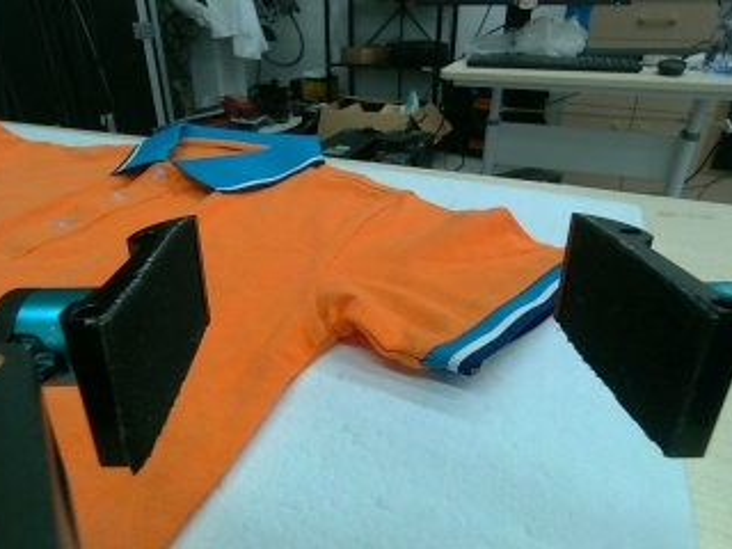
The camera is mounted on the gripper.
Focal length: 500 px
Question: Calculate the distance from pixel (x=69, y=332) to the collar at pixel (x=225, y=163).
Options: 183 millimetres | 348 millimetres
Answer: 348 millimetres

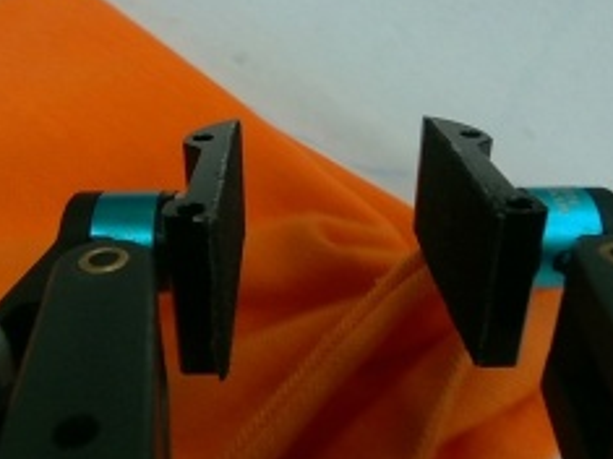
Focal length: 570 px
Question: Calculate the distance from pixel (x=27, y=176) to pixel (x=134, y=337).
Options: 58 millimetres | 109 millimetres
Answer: 109 millimetres

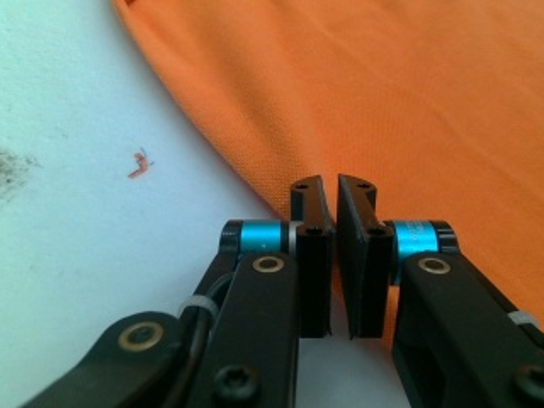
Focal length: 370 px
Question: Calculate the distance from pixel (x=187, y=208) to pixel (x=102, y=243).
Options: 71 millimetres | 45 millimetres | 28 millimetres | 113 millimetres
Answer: 28 millimetres

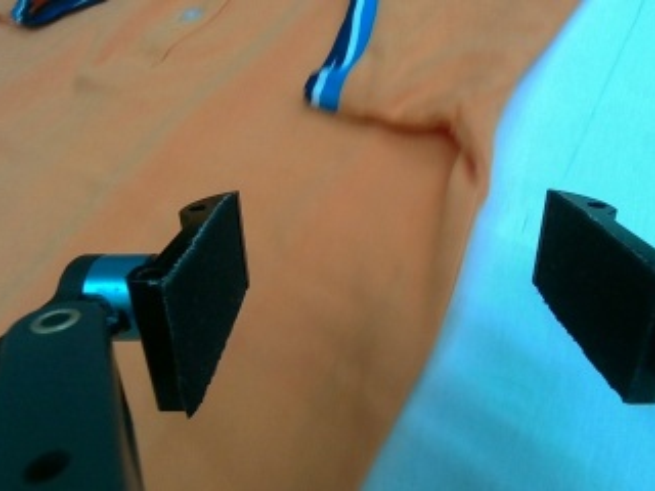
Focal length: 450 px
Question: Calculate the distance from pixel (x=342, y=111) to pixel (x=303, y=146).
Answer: 23 millimetres

